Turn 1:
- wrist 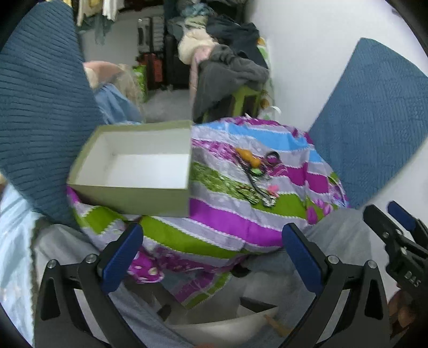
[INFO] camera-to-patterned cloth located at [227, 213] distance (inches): 13.0
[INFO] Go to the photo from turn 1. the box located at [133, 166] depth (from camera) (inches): 15.5
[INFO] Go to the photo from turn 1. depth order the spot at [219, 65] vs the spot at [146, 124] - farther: spot at [219, 65]
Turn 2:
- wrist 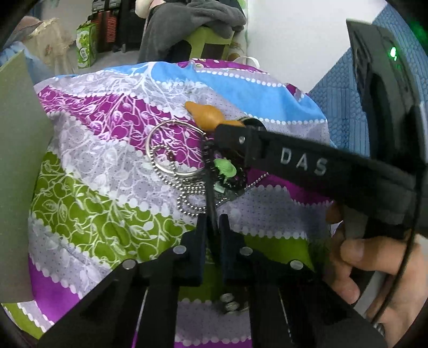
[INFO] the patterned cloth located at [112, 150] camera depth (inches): 4.9
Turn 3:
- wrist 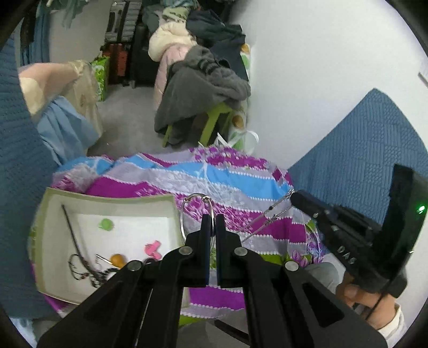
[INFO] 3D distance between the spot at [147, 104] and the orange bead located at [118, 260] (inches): 49.2
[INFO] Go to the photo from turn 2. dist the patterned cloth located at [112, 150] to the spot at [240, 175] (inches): 4.7
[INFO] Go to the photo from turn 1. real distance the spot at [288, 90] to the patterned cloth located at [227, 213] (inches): 30.3
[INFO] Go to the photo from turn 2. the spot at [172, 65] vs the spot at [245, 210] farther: spot at [172, 65]
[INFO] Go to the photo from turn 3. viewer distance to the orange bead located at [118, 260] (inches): 9.2
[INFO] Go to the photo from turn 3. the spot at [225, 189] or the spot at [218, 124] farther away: spot at [218, 124]
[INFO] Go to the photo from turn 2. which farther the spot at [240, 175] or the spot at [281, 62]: spot at [281, 62]
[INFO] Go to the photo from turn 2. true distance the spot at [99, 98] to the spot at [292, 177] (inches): 8.3
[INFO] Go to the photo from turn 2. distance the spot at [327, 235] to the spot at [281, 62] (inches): 21.7
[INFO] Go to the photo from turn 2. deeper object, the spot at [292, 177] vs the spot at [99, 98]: spot at [99, 98]
